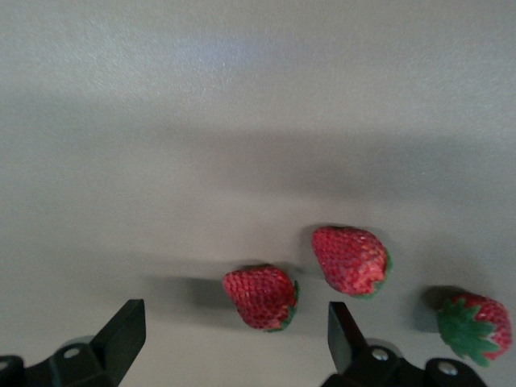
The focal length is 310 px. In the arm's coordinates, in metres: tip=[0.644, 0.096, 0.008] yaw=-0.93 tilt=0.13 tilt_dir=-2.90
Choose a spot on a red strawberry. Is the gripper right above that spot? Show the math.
Red strawberry: pixel (262, 292)
Spot straight below the gripper: (239, 308)
Offset right in the image ~ 0.013 m
Offset up in the image ~ 0.017 m
Image right, in the arm's axes = (cos(yaw), sin(yaw)) = (cos(-0.93), sin(-0.93)) = (0.598, -0.802)
Image up, in the arm's axes = (-sin(yaw), cos(yaw)) = (0.802, 0.598)
Move = offset right * image right + offset up * image up = 0.013 * (0.598, -0.802) + 0.017 * (0.802, 0.598) = (0.021, 0.000) m
New position = tip + move = (0.644, 0.096) + (0.021, 0.000) = (0.665, 0.096) m
Distance to move = sqrt(0.021**2 + 0.000**2) = 0.021 m
Lined up (within 0.02 m)? 0.021 >= 0.02, so no
